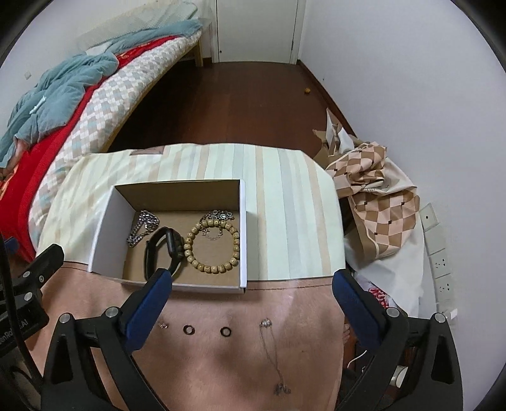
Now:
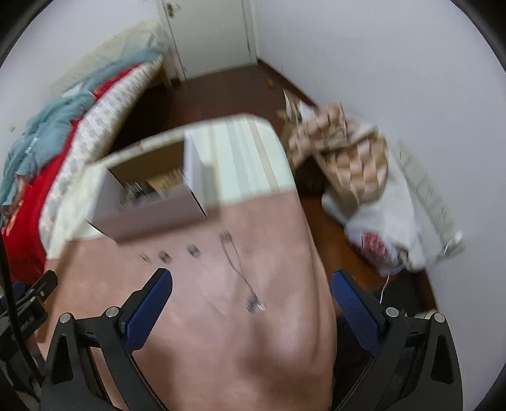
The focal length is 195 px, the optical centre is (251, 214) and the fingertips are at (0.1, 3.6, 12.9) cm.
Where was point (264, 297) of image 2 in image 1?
[293, 388]
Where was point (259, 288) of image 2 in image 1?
[290, 379]
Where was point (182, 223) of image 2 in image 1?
[213, 294]
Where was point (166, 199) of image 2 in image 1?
[209, 286]
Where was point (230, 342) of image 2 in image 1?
out of view
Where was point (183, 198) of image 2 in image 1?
[230, 288]
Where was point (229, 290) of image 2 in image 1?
[259, 377]
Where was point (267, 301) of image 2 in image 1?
[295, 392]
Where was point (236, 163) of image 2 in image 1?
[288, 225]
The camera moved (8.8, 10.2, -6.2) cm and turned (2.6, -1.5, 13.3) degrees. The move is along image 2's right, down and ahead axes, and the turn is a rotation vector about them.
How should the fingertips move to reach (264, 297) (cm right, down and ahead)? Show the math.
Same point in image 1: (293, 388)
Lens distortion: too large to triangulate
Depth ~ 22.0 cm
Right of the camera ~ 1.5 cm
Down from the camera ~ 9.9 cm
Offset = (right, down, depth) - fingertips = (1.5, 9.9, 22.0) - (0.1, 3.6, 12.9) = (1.4, 6.3, 9.1) cm
Is that point where the fingertips would close? no
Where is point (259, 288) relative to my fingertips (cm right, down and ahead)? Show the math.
Same point in image 1: (290, 379)
Lens distortion: too large to triangulate
Depth ~ 22.6 cm
Right of the camera ~ 1.0 cm
Down from the camera ~ 8.9 cm
Offset = (right, down, depth) - fingertips = (1.0, 8.9, 22.6) - (0.1, 3.6, 12.9) = (0.9, 5.3, 9.7) cm
Is that point where the fingertips would close? no
